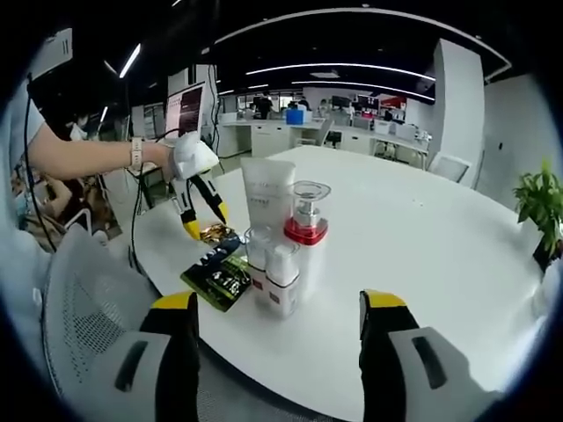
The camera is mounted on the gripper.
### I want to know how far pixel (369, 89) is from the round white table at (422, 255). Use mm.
5764

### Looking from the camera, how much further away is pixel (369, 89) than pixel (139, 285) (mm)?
3858

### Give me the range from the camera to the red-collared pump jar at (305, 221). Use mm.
172

